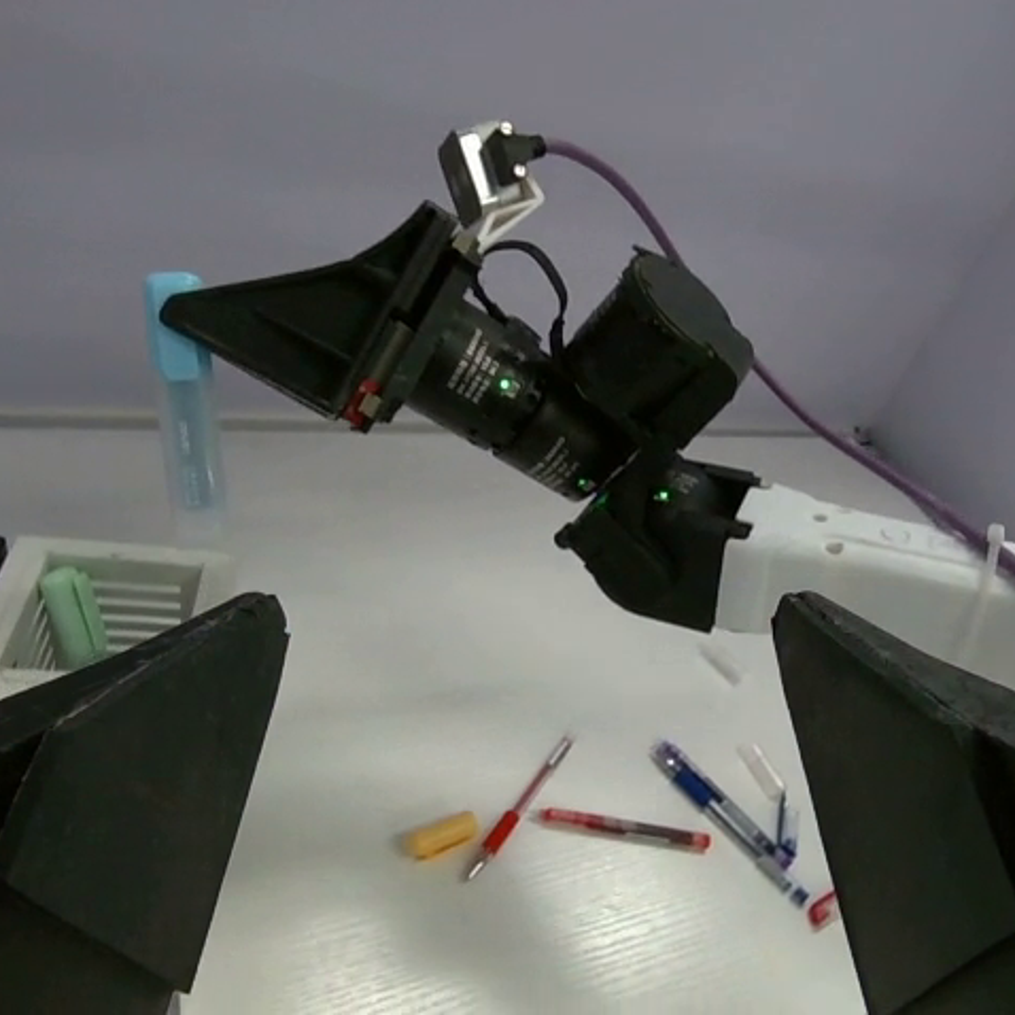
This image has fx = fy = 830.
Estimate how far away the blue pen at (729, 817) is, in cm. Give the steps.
True size ≈ 13.8 cm
Endpoints: (657, 743), (809, 898)
Size in the image = √((809 - 657)² + (898 - 743)²) = 217 px
Distance from the camera = focal length × true size / size in the image = 830 × 13.8 / 217 = 52.8 cm
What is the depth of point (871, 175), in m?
0.837
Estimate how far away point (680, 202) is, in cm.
78.2
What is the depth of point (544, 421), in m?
0.380
